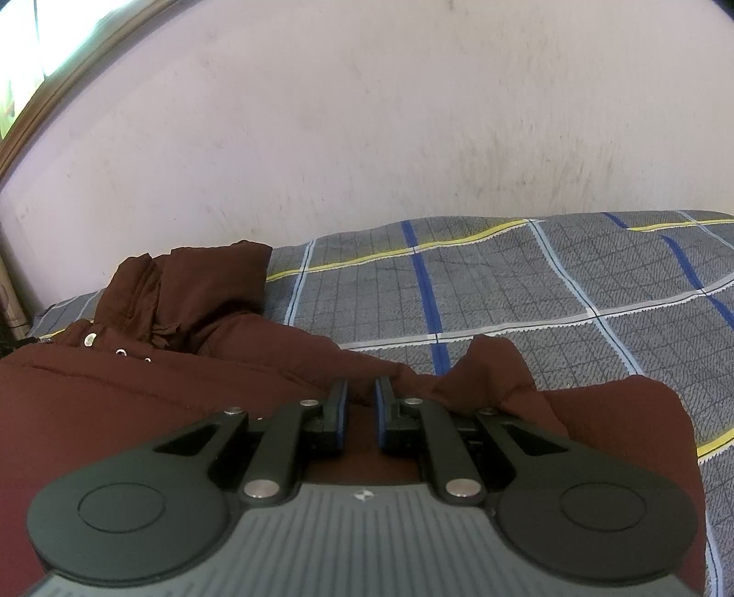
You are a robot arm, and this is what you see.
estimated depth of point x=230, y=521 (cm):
4.6
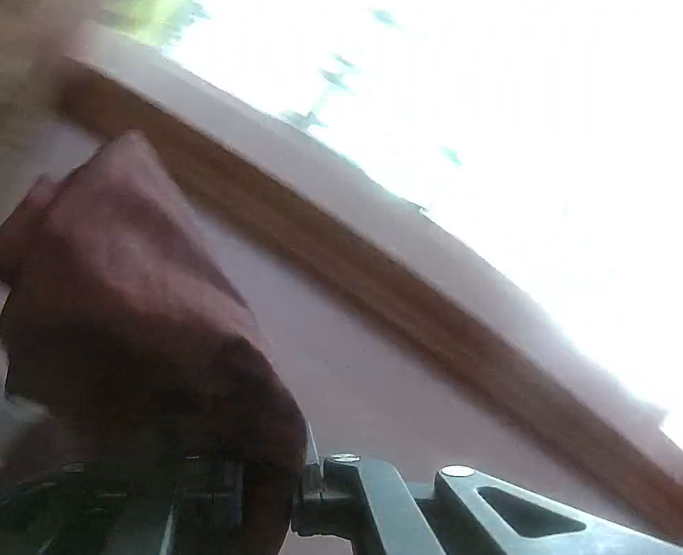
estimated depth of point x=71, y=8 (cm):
44.0
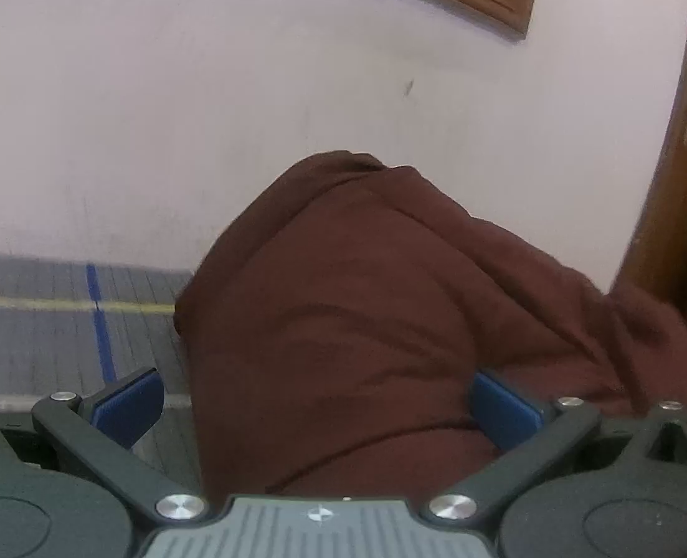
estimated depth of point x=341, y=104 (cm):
46.1
